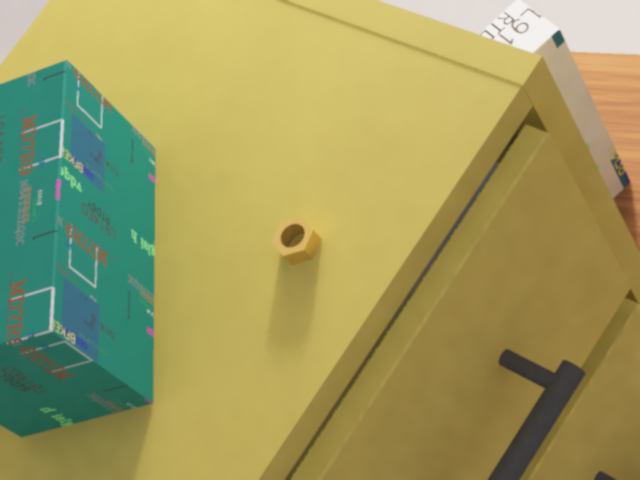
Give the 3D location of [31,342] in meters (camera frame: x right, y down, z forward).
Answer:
(-0.104, 0.037, 0.478)

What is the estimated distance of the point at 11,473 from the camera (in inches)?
21.32

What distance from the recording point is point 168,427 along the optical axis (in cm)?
51.9

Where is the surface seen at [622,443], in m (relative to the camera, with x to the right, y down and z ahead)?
(0.162, 0.109, 0.707)

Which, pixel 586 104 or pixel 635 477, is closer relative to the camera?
pixel 635 477

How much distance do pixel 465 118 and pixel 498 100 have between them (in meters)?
0.015

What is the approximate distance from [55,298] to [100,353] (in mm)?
32

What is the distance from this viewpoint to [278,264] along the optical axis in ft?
1.752

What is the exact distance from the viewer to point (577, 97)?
2.585 ft

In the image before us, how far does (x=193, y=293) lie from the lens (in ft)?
1.790

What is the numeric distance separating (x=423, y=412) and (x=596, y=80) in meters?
0.455

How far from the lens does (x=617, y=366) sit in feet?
2.181

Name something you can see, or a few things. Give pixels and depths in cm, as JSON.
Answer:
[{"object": "box", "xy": [73, 254], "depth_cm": 50.0}]

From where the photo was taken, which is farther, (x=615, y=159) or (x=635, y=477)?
(x=615, y=159)

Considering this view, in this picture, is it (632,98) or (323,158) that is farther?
(632,98)

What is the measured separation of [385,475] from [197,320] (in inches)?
3.88

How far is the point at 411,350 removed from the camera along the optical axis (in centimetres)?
51.4

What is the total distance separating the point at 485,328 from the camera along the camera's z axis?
550 millimetres
